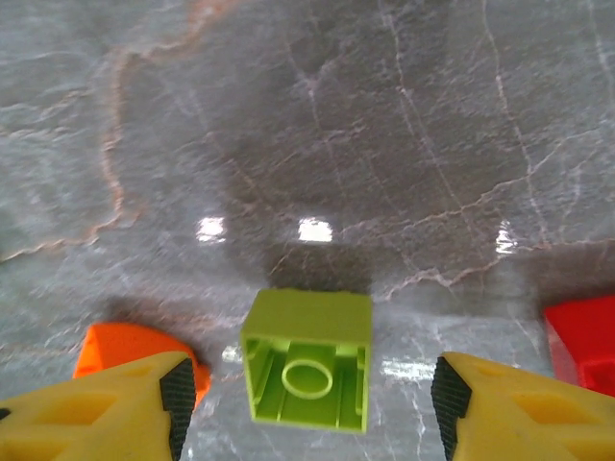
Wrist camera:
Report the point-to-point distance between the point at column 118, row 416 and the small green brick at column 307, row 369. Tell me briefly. That's roughly 1.9 in.
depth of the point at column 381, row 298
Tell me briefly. 4.2 in, roughly.
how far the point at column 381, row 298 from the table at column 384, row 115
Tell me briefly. Approximately 2.0 in.
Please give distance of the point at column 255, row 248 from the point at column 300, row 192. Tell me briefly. It's about 0.9 in.
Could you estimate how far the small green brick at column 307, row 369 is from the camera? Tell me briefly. Maybe 3.8 in.
